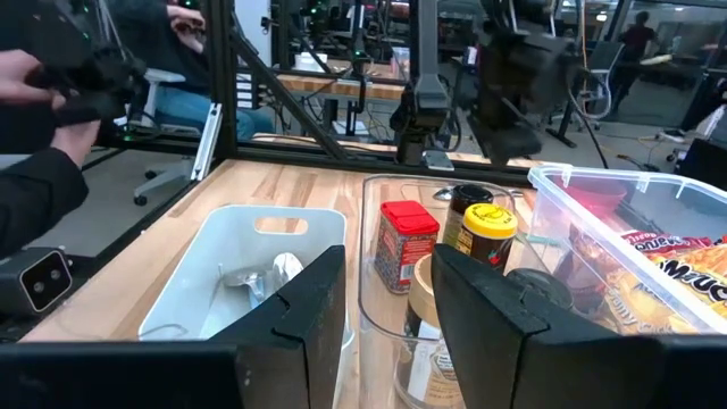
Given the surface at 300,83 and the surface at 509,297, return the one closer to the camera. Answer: The surface at 509,297
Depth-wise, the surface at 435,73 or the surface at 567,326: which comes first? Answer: The surface at 567,326
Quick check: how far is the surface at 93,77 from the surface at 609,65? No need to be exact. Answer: Roughly 446 centimetres
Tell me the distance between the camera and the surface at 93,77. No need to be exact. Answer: Roughly 34 centimetres
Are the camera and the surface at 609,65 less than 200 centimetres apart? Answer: No
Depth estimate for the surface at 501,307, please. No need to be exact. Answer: Roughly 7 centimetres
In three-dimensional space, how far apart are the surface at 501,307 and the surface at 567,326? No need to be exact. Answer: Roughly 1 centimetre
